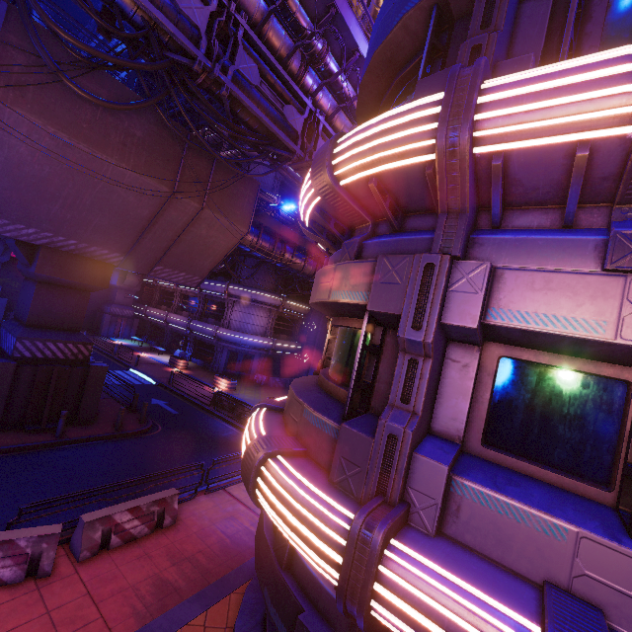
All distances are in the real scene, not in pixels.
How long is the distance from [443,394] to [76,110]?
13.8 meters

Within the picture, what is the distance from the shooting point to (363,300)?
4.41 metres

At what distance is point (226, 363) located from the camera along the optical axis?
3278cm

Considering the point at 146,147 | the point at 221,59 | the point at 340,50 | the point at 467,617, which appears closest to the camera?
the point at 467,617

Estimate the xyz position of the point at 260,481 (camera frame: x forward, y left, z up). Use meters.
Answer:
(4.24, 0.75, -2.22)

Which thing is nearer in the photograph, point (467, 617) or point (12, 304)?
point (467, 617)

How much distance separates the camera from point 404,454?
11.4 ft

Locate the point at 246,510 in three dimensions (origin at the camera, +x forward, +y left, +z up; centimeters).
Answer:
(1088, 240, -668)

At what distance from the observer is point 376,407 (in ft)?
14.4

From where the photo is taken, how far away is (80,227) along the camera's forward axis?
1287 cm

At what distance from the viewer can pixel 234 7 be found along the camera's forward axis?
10.4 m

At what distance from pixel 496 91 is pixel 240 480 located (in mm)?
13714

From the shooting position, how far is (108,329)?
38875mm

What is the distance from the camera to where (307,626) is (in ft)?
12.7

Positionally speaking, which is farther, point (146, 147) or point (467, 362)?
point (146, 147)

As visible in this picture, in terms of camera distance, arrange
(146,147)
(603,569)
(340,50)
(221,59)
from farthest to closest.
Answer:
1. (340,50)
2. (146,147)
3. (221,59)
4. (603,569)

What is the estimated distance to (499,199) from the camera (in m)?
3.43

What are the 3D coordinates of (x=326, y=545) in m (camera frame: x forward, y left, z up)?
(3.24, -0.11, -2.36)

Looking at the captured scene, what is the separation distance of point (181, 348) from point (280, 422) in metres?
32.2

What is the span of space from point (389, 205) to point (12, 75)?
12087mm

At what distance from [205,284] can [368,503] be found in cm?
3403

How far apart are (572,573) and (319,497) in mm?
2385

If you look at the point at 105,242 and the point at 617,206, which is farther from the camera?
the point at 105,242
